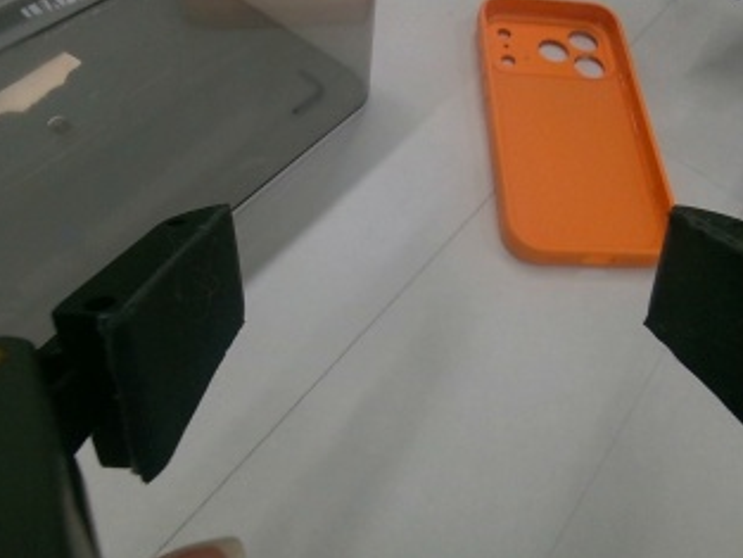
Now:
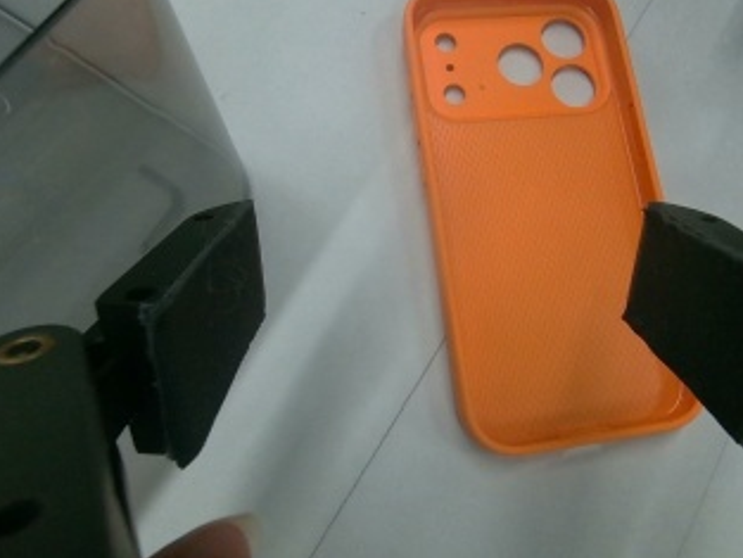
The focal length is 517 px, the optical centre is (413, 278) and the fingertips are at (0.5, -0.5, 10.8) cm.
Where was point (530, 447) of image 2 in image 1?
[554, 260]
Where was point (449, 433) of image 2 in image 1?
[494, 246]
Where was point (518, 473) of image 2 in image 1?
[544, 280]
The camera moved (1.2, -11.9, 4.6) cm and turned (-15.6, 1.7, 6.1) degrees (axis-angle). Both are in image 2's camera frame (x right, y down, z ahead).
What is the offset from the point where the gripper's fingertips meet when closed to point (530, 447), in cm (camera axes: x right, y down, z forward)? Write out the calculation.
In image 1: (554, 260)
Lens distortion: small
Corrected for the turn = (554, 260) rotated by (15.6, -1.7, -6.1) degrees = (534, 100)
Shift in y = 100 - 447 = -347 px
Pixels from centre = 100 - 278 = -178 px
Depth = (focal length · move down - pixels from centre · move ahead) / shift = (517 · (-11.9) - (-178) · 4.6) / (-347) = (-6152.3 - (-818.8)) / (-347) = -5333.5 / (-347) = 15.4 cm
Right of the camera = (x - centre x) · depth / focal length = (530 - 413) · 15.4 / 517 = 3.5 cm
Down from the camera = (y - centre y) · depth / focal length = (447 - 278) · 15.4 / 517 = 5.0 cm
Offset = (right, down, depth) - fingertips = (3.5, 5.0, 15.4) - (0.5, -0.5, 10.8) = (3.0, 5.5, 4.6) cm
If I closed now, would that point be between the fingertips? no
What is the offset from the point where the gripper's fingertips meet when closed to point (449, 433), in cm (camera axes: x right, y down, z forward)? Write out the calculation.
In image 1: (494, 246)
Lens distortion: small
Corrected for the turn = (494, 246) rotated by (15.6, -1.7, -6.1) degrees = (471, 91)
Shift in y = 91 - 433 = -342 px
Pixels from centre = 91 - 278 = -187 px
Depth = (focal length · move down - pixels from centre · move ahead) / shift = (517 · (-11.9) - (-187) · 4.6) / (-342) = (-6152.3 - (-860.2)) / (-342) = -5292.1 / (-342) = 15.5 cm
Right of the camera = (x - centre x) · depth / focal length = (449 - 413) · 15.5 / 517 = 1.1 cm
Down from the camera = (y - centre y) · depth / focal length = (433 - 278) · 15.5 / 517 = 4.6 cm
Offset = (right, down, depth) - fingertips = (1.1, 4.6, 15.5) - (0.5, -0.5, 10.8) = (0.6, 5.1, 4.7) cm
If I closed now, would that point be between the fingertips? no
